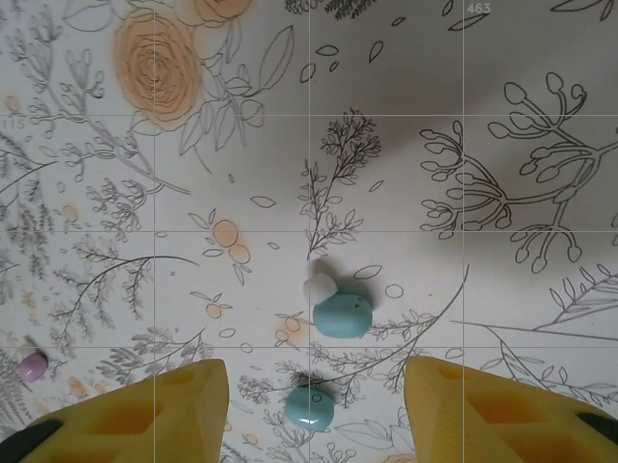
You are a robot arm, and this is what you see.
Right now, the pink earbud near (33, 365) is twenty-five centimetres from the gripper tips.
